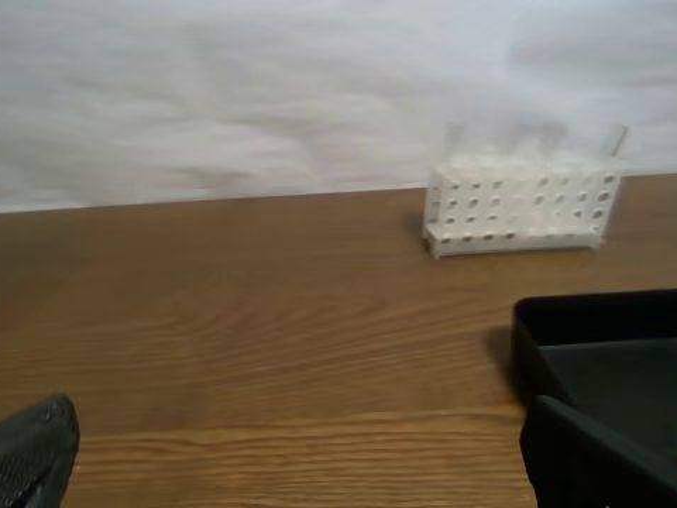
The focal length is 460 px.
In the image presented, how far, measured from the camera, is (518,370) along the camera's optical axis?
13.34 inches

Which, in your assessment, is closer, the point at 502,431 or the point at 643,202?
the point at 502,431

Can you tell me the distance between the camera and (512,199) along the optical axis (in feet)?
1.523

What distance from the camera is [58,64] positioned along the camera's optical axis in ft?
1.621

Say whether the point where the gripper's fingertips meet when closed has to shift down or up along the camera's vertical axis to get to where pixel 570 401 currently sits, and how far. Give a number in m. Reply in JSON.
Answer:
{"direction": "down", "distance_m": 0.051}

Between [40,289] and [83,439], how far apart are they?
0.210 meters

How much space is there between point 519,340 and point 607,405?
6.6 cm

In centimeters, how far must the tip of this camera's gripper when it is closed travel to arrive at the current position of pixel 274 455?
20.4

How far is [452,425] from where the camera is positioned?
0.302m

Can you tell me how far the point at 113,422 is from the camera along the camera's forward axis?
29.4 centimetres

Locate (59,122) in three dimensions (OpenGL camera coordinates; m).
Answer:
(-0.339, 0.161, -0.526)

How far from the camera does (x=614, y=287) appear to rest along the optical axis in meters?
0.441

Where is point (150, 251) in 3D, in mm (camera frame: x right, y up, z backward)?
(-208, 2, -488)

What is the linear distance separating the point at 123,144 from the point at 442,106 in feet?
1.331

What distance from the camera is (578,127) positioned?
0.634m

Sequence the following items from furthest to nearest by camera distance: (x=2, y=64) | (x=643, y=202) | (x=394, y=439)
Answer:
(x=643, y=202) → (x=2, y=64) → (x=394, y=439)

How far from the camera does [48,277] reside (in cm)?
44.0

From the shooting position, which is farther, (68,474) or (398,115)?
(398,115)

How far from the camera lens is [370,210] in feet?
1.888

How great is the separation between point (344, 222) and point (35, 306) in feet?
1.106

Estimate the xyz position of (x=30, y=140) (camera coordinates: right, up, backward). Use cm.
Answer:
(-38.2, 14.1, -53.1)

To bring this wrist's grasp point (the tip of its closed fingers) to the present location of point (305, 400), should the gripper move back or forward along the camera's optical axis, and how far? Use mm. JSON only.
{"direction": "forward", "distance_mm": 220}

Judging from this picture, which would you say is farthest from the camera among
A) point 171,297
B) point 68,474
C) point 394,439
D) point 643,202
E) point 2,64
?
point 643,202

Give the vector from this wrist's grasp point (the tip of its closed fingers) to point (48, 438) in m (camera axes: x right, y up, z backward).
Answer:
(-0.046, 0.001, 0.015)

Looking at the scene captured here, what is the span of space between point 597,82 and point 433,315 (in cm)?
42.0

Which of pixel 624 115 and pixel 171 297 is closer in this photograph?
pixel 171 297

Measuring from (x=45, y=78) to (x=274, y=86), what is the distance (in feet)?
0.872
